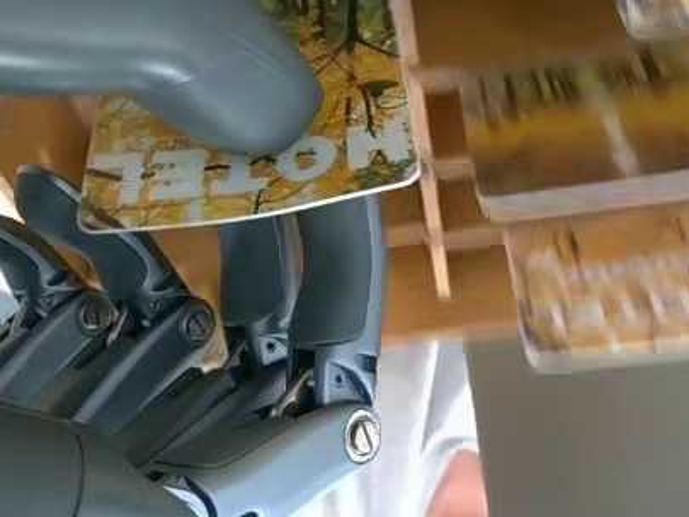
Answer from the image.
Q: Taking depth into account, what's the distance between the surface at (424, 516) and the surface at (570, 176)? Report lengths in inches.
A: About 18.3 in
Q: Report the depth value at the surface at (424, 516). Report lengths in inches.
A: About 21.4 in
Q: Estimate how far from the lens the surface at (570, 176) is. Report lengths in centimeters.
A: About 12.6 cm
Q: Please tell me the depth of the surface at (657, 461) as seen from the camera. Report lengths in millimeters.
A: About 312 mm
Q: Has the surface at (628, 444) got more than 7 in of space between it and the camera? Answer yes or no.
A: Yes
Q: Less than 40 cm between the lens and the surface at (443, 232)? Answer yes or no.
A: Yes
